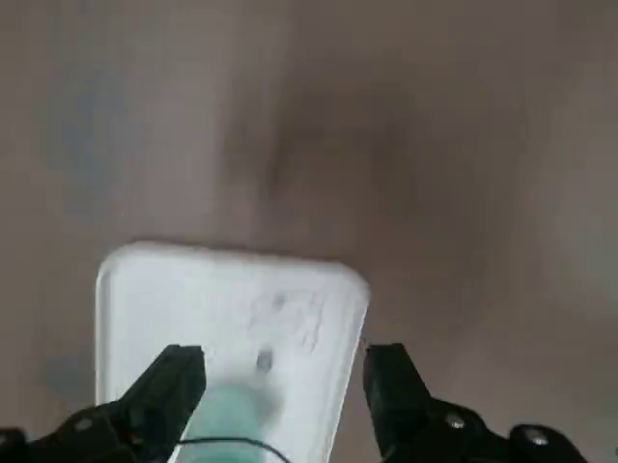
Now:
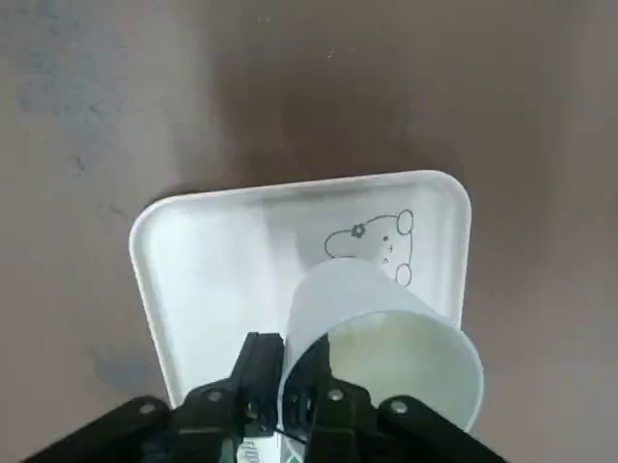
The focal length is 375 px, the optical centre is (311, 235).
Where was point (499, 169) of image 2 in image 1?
[397, 272]
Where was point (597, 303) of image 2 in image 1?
[462, 390]
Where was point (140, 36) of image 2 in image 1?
[148, 122]
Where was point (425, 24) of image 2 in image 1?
[357, 161]
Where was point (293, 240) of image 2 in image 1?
[228, 291]
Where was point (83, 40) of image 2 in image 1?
[106, 116]
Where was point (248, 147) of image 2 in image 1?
[209, 215]
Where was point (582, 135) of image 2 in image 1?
[463, 261]
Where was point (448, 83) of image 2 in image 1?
[368, 203]
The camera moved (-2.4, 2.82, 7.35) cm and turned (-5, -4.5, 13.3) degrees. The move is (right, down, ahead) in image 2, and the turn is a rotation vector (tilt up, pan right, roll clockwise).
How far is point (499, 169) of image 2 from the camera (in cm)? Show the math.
Same point in image 1: (397, 272)
Lens distortion: small
With the camera's turn undone = (397, 272) rotated by (5, 4.5, -13.3) degrees = (431, 215)
Parallax in x = 431 - 499 = -68 px
Pixels from centre = 431 - 311 = 120 px
Depth = (focal length * move right - pixels from centre * move ahead) / parallax = (375 * (-2.4) - 120 * 7.35) / (-68) = (-900 - 882) / (-68) = -1782 / (-68) = 26.2 cm
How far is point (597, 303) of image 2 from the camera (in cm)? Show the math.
Same point in image 1: (462, 390)
Lens distortion: small
With the camera's turn undone = (462, 390) rotated by (5, 4.5, -13.3) degrees = (521, 316)
Parallax in x = 521 - 597 = -76 px
Pixels from centre = 521 - 311 = 210 px
Depth = (focal length * move right - pixels from centre * move ahead) / parallax = (375 * (-2.4) - 210 * 7.35) / (-76) = (-900 - 1543.5) / (-76) = -2443.5 / (-76) = 32.2 cm
